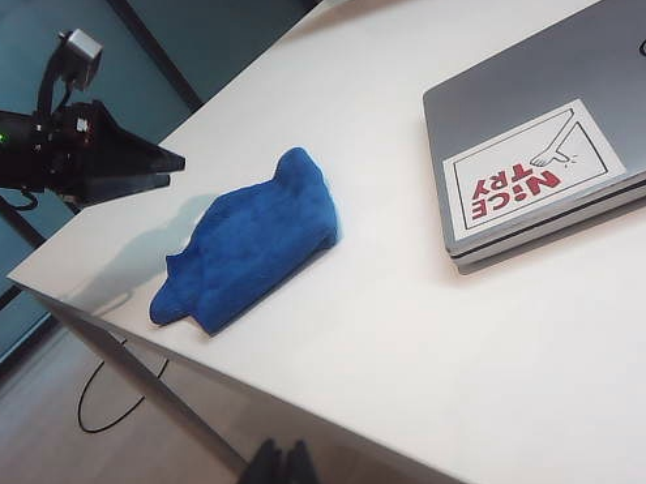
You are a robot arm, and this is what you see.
**Question:** Tell me if pixel <26, 318> is farther away than pixel <43, 135>.
**Answer:** yes

**Question:** What distance separates pixel <419, 72> from the camera?
**Answer:** roughly 60.1 centimeters

**Question:** Give me the range from the camera to pixel <136, 154>.
**Answer:** roughly 49.3 centimeters

**Question:** I need to know which of pixel <565, 163> and pixel <392, 162> is farther from the camera.
**Answer:** pixel <392, 162>

**Question:** How far does pixel <517, 365> lie from the point of view of this shot?
**Answer:** roughly 26.2 centimeters

**Question:** distance pixel <392, 162> and pixel <517, 365>
**Answer:** roughly 25.0 centimeters

**Question:** Length of the straight line joining pixel <26, 318> and pixel <565, 163>?
**Answer:** roughly 294.4 centimeters

